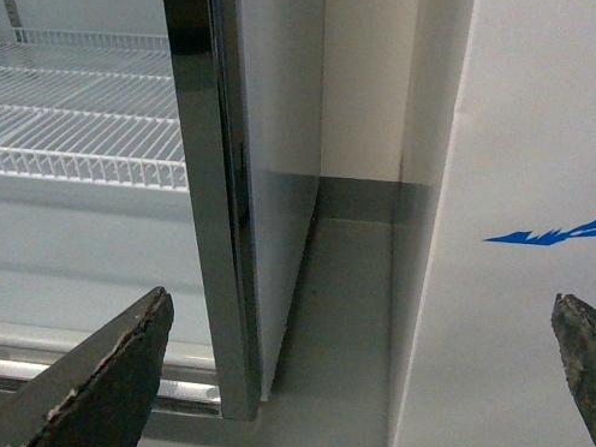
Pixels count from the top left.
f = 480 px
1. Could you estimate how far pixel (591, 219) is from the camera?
30.0 centimetres
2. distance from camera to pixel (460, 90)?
26.8 centimetres
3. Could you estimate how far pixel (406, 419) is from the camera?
46.9 centimetres
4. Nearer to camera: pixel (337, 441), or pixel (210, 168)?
pixel (210, 168)
